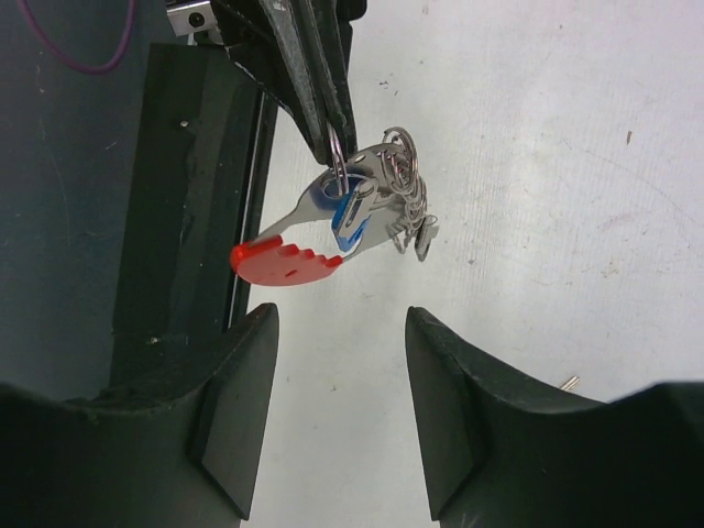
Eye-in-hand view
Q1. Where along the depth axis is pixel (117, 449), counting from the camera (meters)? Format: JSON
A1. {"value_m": 0.049}

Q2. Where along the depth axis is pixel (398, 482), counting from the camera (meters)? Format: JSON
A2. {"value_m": 0.440}

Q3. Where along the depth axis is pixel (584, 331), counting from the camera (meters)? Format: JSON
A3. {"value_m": 0.410}

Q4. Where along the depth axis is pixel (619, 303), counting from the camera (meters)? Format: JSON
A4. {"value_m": 0.405}

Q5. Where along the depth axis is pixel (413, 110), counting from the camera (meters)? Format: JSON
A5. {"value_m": 0.437}

